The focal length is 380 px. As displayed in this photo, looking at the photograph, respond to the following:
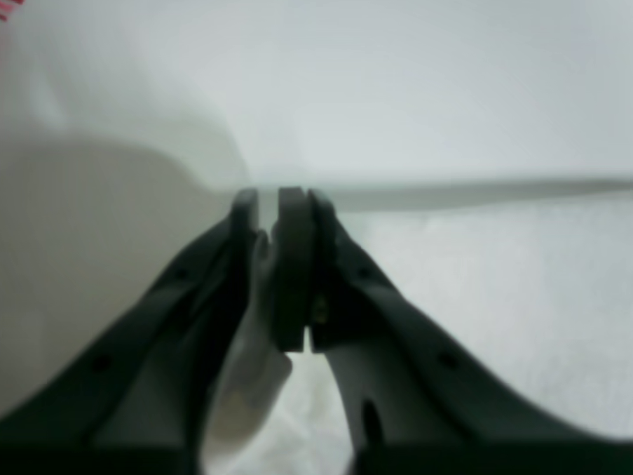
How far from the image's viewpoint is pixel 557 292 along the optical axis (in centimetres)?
16.5

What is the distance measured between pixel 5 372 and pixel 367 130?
161 millimetres

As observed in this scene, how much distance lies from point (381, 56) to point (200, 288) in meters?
0.13

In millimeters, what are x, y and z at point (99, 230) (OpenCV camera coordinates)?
(-80, -3, 133)

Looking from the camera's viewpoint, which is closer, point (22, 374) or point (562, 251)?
point (22, 374)

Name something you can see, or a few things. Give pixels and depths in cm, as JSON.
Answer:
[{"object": "cream short-sleeved cotton T-shirt", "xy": [524, 317], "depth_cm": 16.1}]

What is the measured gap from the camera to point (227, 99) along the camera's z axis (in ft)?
0.49

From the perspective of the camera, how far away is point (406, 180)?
159 millimetres

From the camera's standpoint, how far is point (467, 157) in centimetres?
16.5

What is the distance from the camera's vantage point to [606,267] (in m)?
0.17

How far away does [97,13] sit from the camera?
143mm

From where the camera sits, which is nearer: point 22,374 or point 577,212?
point 22,374

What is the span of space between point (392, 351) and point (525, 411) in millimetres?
21

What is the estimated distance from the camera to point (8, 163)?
0.423 ft

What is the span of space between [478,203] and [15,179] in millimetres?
180

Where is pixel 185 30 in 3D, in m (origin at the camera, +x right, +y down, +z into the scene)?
(-0.054, -0.084, 0.150)

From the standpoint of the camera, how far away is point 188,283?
0.264ft
